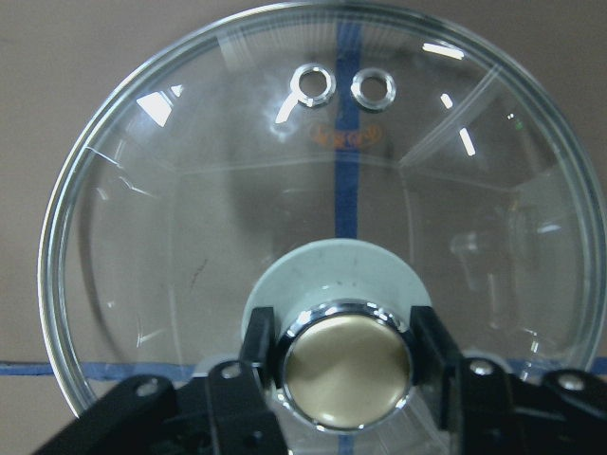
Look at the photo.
remaining gripper advance to the lid at pixel (191, 190) (m) = 0.044
the lid at pixel (191, 190) in-plane gripper correction (m) = 0.065 to the left / 0.046 up
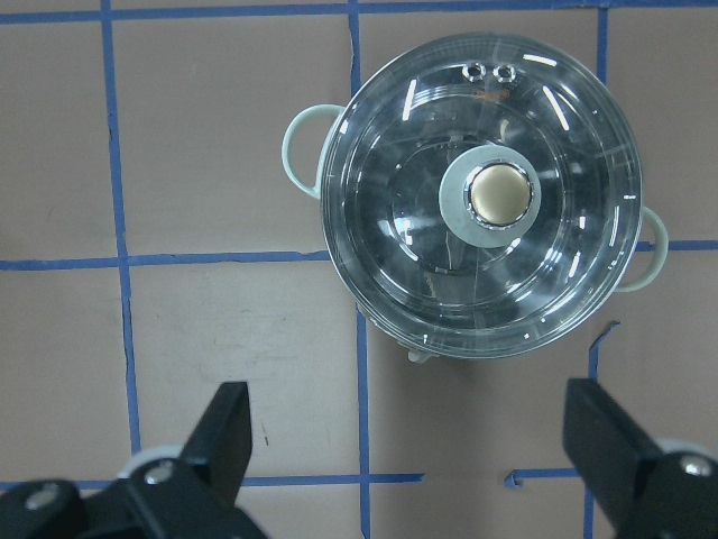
remaining gripper advance to the lid at pixel (393, 225) (m) = 0.308
